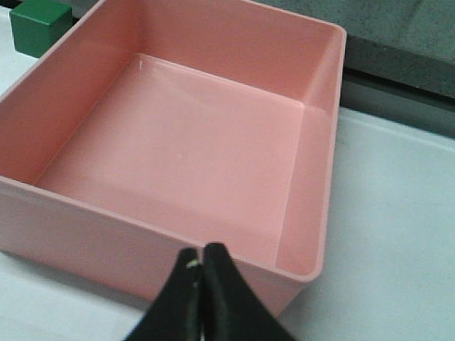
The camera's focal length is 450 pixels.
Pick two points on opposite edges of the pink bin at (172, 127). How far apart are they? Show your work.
Real size ≈ 23.8 cm
Edge pixels: (4, 94), (329, 186)
Size in the image = √((329 − 4)² + (186 − 94)²) = 338 px
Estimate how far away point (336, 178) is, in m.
0.47
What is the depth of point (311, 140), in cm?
42.8
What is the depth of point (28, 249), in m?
0.33
